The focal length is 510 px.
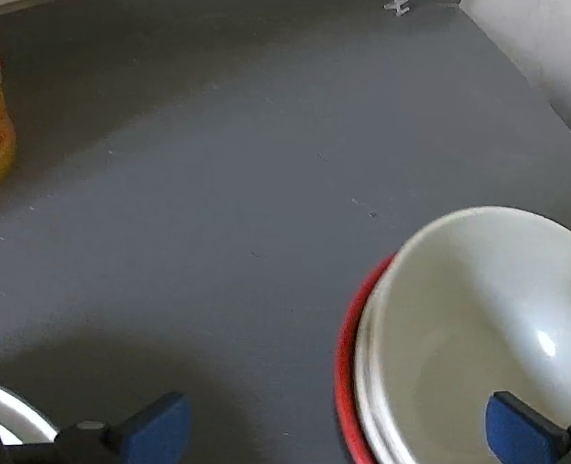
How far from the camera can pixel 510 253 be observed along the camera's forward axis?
0.787ft

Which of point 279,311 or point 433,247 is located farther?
point 279,311

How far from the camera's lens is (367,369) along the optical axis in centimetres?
19.1

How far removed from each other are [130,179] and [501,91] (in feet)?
1.223

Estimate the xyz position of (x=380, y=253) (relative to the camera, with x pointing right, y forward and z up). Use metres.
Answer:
(0.065, 0.348, -0.014)

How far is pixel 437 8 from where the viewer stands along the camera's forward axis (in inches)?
21.95

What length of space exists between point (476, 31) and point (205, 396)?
19.88 inches

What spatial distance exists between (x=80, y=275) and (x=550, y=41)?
78.4 centimetres

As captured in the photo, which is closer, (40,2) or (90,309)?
(90,309)

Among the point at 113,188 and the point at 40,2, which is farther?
the point at 40,2

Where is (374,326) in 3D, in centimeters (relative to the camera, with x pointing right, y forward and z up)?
(3.4, 19.2, -3.6)

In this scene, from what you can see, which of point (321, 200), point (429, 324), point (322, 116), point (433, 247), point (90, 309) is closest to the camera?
point (433, 247)

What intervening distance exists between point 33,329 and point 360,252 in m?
0.220

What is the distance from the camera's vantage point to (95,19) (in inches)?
16.61

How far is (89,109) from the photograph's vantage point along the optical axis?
384 millimetres

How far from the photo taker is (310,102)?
42.2cm

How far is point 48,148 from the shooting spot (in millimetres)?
358

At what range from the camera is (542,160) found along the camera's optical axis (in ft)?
1.423

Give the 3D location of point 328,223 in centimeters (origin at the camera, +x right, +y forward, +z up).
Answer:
(2.9, 35.4, 0.6)

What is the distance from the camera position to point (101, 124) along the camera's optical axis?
37.7 cm

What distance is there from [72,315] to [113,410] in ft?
0.212

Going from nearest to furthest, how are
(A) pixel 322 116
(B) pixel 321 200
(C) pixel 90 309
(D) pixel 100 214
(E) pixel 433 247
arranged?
(E) pixel 433 247
(C) pixel 90 309
(D) pixel 100 214
(B) pixel 321 200
(A) pixel 322 116

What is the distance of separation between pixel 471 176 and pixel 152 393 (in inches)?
11.79
